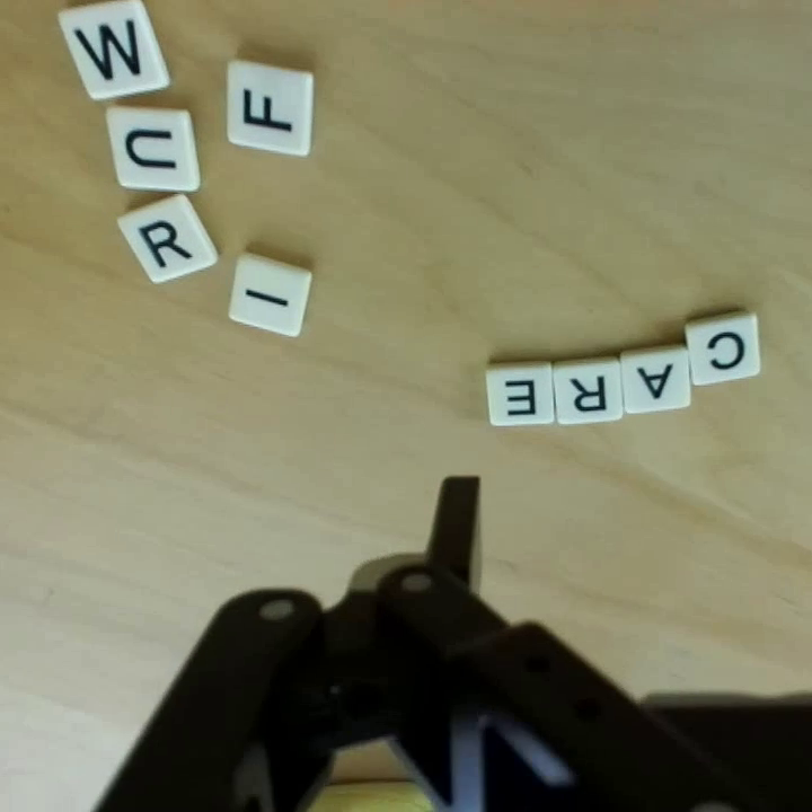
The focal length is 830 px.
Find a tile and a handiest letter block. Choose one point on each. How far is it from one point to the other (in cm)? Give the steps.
Tile: pixel (271, 91), depth ≈ 19.1 cm
Handiest letter block: pixel (150, 133), depth ≈ 19.5 cm
Difference in the image plane ≈ 3.1 cm
Depth difference = 19.5 - 19.1 = 0.4 cm
Distance = √(difference in the image plane² + depth difference²) = √(3.1² + 0.4²) = 3.1 cm
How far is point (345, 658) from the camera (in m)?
0.112
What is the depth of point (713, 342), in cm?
22.4
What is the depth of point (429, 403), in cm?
23.8
